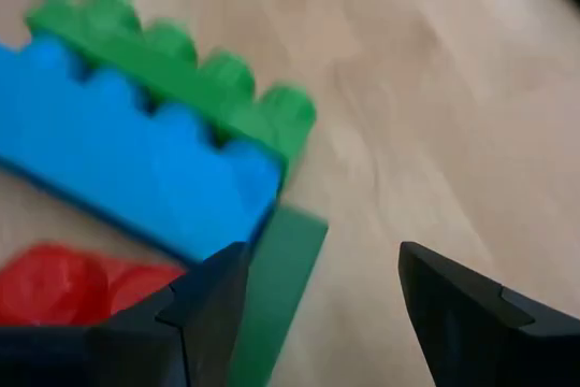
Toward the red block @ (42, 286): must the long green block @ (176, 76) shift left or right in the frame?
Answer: left
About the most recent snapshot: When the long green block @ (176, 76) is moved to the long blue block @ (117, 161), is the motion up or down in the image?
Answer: down
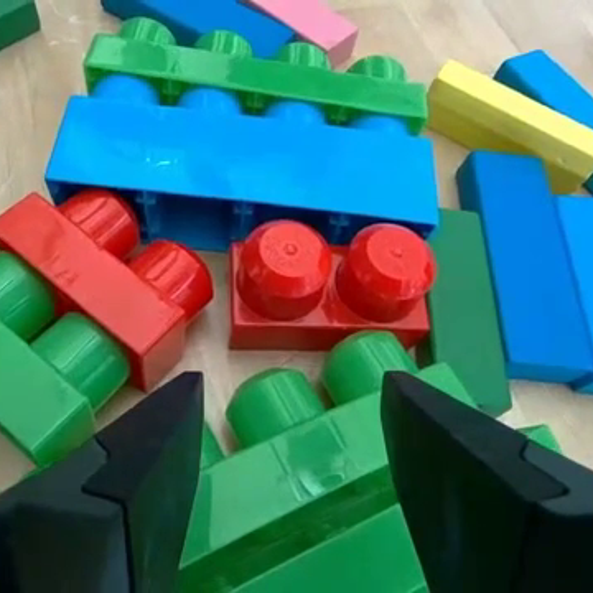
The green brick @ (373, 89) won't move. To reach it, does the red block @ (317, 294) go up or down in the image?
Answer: up
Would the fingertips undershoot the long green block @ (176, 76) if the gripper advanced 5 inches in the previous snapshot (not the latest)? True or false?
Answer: false
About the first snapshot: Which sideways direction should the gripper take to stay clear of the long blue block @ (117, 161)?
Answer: right
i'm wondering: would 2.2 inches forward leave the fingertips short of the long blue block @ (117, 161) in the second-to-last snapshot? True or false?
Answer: false
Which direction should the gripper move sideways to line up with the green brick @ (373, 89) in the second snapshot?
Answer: right
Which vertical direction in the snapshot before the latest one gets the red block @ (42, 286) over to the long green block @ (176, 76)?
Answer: up
